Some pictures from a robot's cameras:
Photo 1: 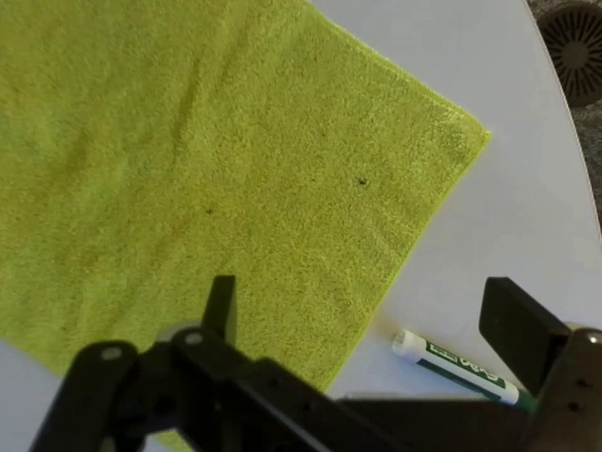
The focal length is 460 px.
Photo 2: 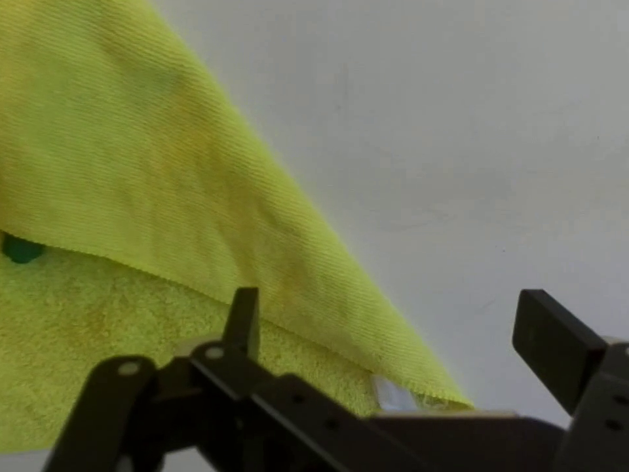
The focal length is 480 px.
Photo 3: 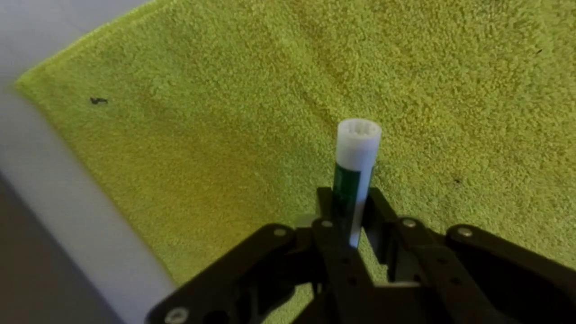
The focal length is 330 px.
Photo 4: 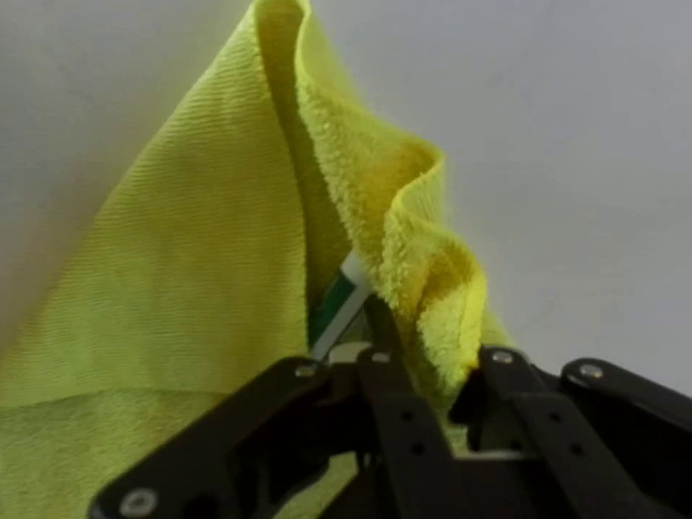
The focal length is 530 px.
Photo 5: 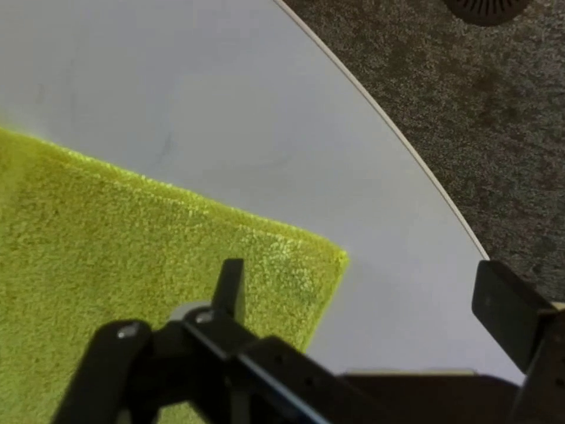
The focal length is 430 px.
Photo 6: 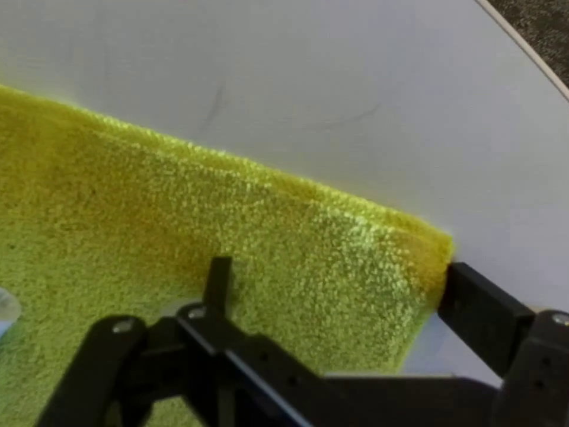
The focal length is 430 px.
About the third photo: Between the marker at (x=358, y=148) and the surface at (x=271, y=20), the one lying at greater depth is the surface at (x=271, y=20).
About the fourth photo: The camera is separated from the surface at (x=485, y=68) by 18.7 cm.
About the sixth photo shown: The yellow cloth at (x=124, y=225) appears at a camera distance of 16.1 cm.
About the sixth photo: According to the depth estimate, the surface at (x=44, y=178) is 15.7 cm from the camera.
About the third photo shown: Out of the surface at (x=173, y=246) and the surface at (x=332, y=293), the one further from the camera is the surface at (x=173, y=246).
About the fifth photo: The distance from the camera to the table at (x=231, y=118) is 19.4 cm.
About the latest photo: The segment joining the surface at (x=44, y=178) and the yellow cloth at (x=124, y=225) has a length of 3.4 cm.
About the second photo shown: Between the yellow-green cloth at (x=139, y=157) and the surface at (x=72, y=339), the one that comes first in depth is the yellow-green cloth at (x=139, y=157).
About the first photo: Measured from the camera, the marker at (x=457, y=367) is 32.0 cm away.
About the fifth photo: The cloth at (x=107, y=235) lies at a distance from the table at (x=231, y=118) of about 7.7 cm.
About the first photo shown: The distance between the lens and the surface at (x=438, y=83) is 32.0 cm.
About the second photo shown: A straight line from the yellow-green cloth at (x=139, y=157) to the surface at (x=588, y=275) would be 21.7 cm long.
